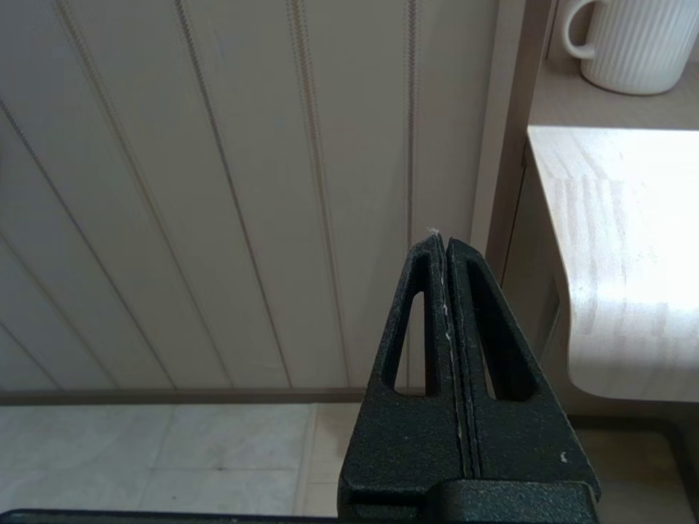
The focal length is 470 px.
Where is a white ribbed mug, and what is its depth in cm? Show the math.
Pixel: (633, 55)
Opposite edges: (564, 47), (692, 47)
Size in pixels = 692 - 564 = 128 px
Physical size ~ 10.6 cm
Depth = focal length * physical size / size in pixels = 470 * 10.6 / 128 = 38.9 cm
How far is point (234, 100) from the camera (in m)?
0.534
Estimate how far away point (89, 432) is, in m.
1.010
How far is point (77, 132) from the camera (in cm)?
57.3
